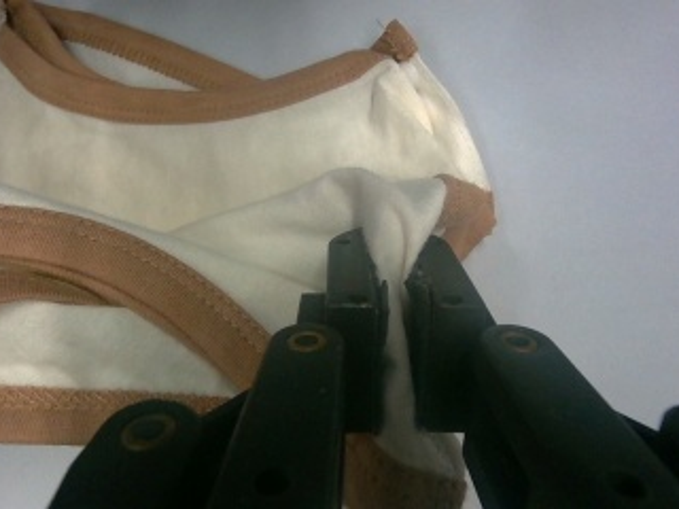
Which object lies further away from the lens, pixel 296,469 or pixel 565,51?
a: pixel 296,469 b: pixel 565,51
b
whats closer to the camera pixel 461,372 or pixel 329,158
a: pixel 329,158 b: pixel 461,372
b
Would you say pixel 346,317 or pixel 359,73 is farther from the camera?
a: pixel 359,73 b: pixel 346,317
a
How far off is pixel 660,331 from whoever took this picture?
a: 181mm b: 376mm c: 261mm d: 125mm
d
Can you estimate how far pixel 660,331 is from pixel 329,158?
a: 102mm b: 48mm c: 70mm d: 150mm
a
